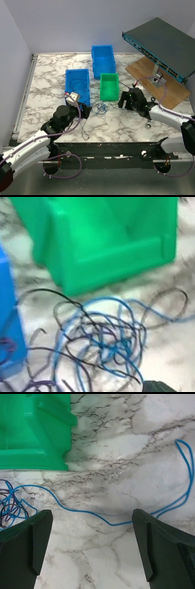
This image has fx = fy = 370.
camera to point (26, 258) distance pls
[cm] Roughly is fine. The camera is 35 centimetres from point (26, 258).
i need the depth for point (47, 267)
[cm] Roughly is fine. I'd say 34 centimetres.
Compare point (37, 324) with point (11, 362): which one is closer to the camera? Point (11, 362) sits closer.
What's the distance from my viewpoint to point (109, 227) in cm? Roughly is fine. 39 centimetres from the camera.
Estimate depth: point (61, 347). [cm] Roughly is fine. Looks like 31 centimetres.
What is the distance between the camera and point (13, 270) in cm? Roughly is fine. Depth: 33 centimetres.
